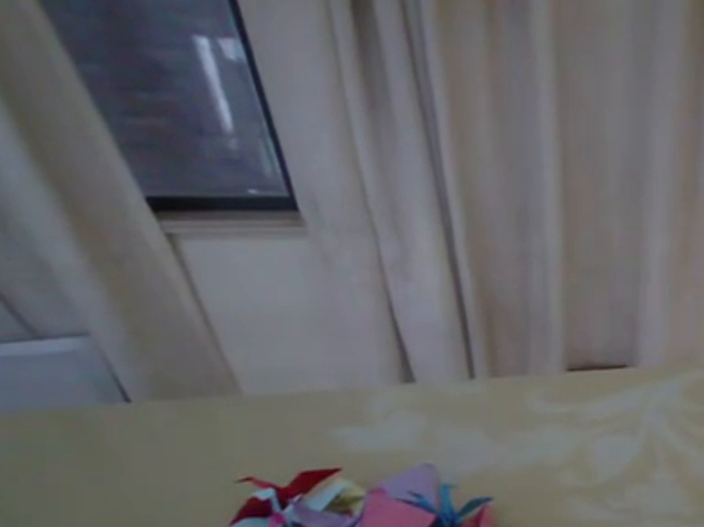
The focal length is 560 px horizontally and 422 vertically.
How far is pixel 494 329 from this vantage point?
4.498 feet

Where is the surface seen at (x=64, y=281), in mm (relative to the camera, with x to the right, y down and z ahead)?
(-469, 68, 1383)

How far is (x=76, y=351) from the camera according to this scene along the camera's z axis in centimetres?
145.3

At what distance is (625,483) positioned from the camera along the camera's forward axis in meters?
0.479

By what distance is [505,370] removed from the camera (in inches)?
54.93

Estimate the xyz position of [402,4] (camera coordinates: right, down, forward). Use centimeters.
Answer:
(10.5, -56.2, 115.4)

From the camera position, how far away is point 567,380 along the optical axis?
2.351 ft

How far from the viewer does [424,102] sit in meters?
1.191

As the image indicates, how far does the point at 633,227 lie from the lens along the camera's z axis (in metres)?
1.265

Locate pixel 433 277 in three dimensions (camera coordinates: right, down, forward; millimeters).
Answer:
(157, 32, 1296)

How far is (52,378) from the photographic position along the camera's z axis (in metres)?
1.491

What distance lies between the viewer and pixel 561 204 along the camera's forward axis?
127.9 centimetres
